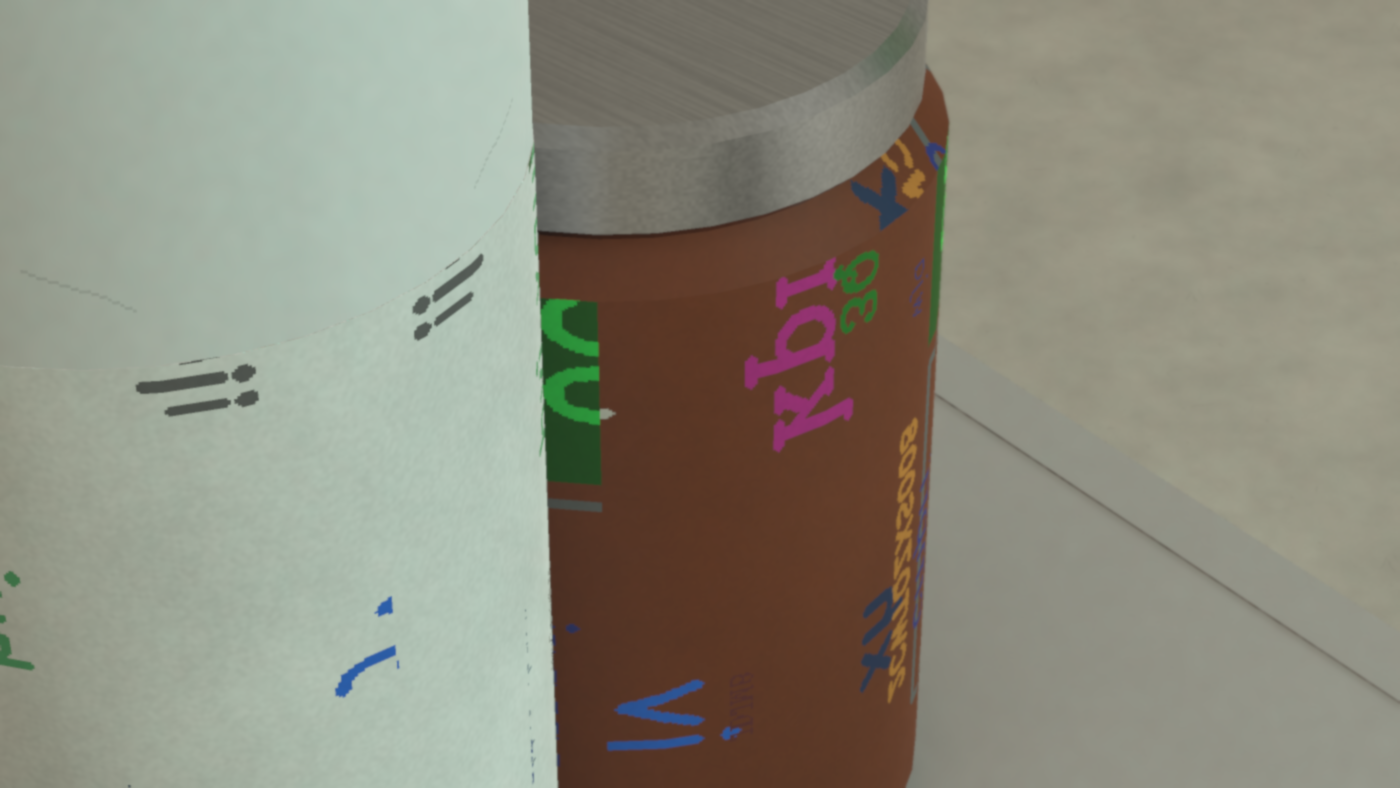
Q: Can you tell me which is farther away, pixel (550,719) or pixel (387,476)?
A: pixel (550,719)
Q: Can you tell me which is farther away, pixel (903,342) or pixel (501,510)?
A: pixel (903,342)
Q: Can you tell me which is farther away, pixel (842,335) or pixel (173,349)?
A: pixel (842,335)
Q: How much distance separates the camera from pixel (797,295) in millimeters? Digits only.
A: 363
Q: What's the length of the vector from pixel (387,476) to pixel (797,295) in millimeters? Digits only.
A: 83
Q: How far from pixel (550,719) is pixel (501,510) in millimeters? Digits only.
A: 41
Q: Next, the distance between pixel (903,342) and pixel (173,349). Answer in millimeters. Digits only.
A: 131
